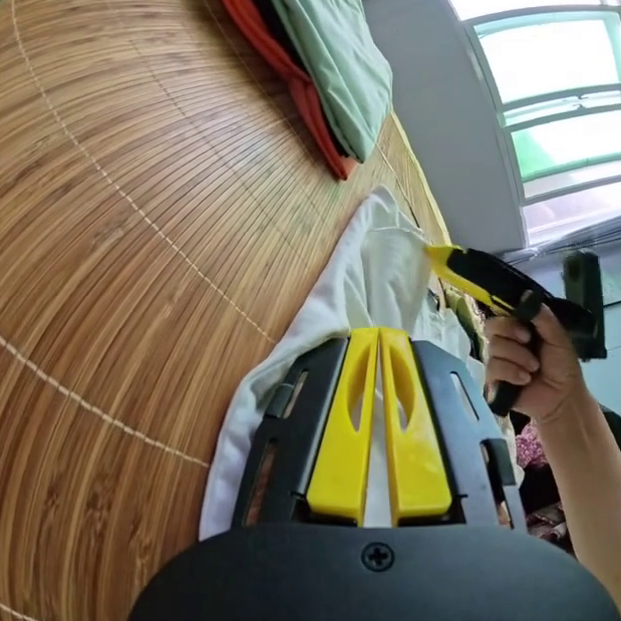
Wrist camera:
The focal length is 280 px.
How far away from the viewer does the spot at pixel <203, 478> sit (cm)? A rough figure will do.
About 10 centimeters.

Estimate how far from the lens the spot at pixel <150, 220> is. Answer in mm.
About 114 millimeters.

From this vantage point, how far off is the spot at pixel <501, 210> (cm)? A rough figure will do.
About 203 centimeters.

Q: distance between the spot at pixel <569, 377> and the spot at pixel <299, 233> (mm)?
About 253 millimeters.

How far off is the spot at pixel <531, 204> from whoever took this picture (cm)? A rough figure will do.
About 191 centimeters.

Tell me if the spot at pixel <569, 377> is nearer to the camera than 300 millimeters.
Yes.

